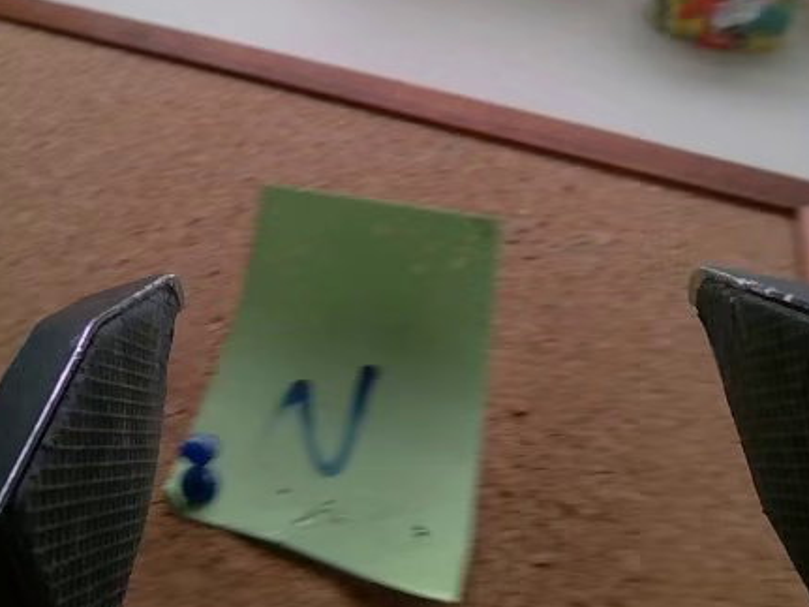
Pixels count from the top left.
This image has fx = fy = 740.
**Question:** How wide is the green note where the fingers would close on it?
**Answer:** I'd estimate 2.1 inches.

